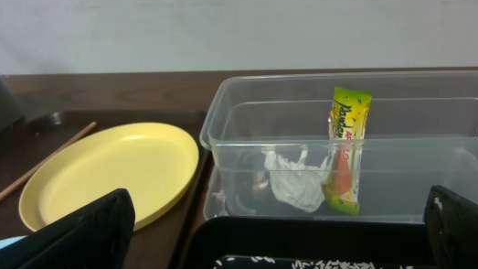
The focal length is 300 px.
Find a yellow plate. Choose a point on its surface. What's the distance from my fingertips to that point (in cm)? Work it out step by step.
Where the fingertips would meet: at (272, 214), depth ~ 9.5 cm
Yellow plate: at (139, 156), depth ~ 38.2 cm
Forward = object depth - fingertip depth = 38.2 - 9.5 = 28.7 cm
Right of the fingertips ~ -17.3 cm
Down from the fingertips ~ 3.1 cm
Distance = sqrt(forward**2 + right**2 + down**2) = sqrt(28.7**2 + (-17.3)**2 + 3.1**2) = 33.7 cm
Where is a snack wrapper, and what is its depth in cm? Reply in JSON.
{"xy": [352, 102], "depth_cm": 33.4}
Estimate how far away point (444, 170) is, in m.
0.246
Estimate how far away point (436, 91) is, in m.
0.343
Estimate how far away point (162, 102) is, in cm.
52.0
